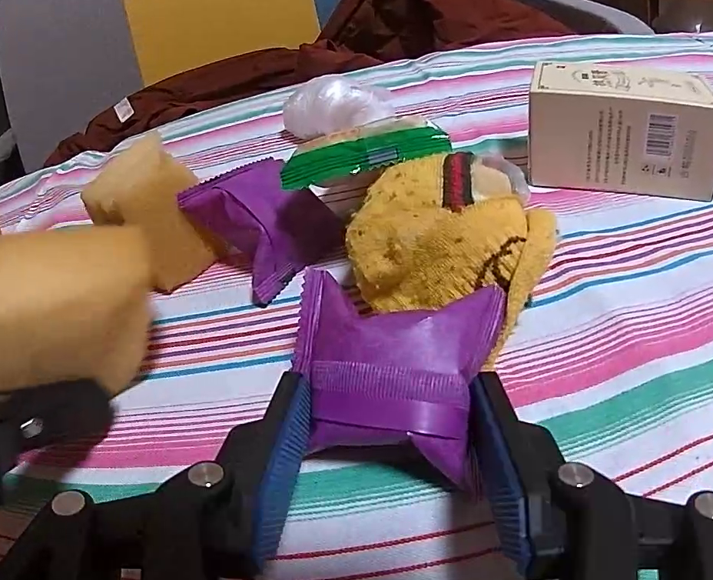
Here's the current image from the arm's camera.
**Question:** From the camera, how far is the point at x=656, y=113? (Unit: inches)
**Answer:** 6.4 in

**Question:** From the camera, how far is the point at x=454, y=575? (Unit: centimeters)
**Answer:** 9.4 cm

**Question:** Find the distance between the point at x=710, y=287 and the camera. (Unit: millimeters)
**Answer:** 138 mm

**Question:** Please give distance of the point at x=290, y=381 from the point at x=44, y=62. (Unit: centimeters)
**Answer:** 106.5 cm

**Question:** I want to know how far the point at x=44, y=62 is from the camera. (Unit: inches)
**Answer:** 30.4 in

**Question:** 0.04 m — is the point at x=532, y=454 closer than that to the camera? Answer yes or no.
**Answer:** no

